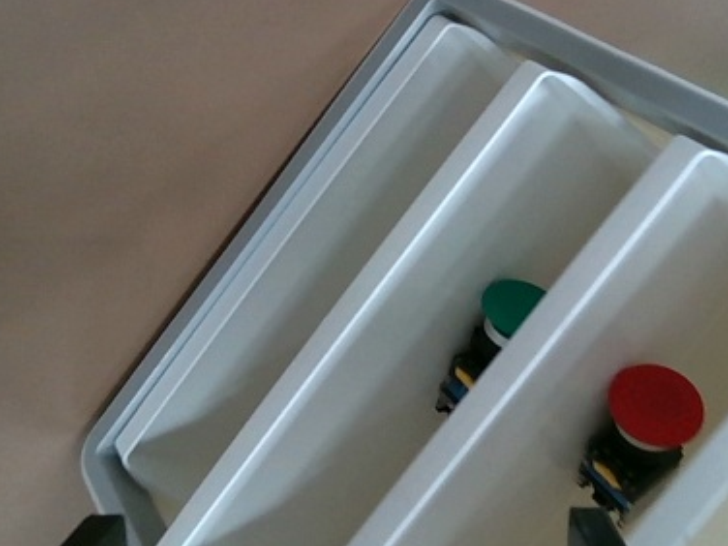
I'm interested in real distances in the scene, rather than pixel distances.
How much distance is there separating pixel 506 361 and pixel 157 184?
16.1 centimetres

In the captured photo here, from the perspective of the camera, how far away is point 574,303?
238 mm

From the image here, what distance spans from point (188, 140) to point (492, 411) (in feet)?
0.54

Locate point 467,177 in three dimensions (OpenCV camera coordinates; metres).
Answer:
(0.039, -0.036, 0.277)

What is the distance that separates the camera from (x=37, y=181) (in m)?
0.28

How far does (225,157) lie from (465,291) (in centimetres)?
11.7

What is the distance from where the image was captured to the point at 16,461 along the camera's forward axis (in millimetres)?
355

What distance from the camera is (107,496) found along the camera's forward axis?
34.4cm

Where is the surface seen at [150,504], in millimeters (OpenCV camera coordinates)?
(-95, 103, 343)

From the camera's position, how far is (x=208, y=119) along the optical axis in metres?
0.31

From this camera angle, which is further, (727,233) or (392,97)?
(392,97)

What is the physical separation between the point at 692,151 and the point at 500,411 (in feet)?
0.34

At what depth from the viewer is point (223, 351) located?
0.35m

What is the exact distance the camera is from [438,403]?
1.163 feet

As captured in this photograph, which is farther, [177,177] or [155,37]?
[177,177]

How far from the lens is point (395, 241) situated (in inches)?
11.20

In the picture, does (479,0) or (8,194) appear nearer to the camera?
(8,194)
